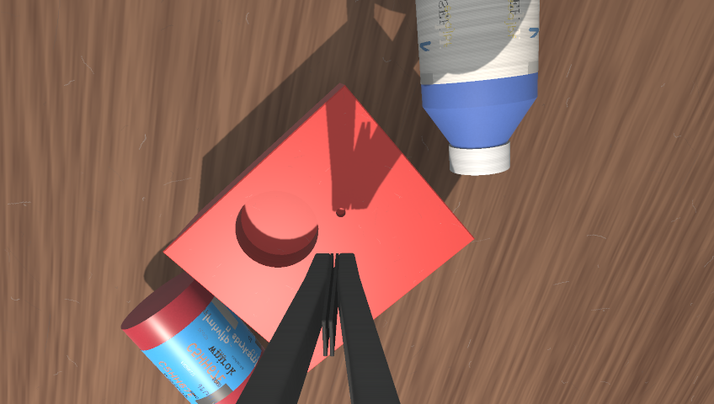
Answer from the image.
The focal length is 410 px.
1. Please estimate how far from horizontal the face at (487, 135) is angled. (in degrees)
33 deg
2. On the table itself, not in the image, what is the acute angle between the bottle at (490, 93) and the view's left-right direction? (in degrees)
83 deg
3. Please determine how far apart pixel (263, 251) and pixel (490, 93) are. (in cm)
12.9cm
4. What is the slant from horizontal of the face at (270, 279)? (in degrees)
0 deg
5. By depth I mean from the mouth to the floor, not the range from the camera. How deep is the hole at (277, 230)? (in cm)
1.4cm
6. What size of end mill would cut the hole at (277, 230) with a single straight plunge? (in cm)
3.7cm
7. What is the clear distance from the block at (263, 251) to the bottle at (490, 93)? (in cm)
1.4cm
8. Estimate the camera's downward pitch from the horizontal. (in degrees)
72 deg
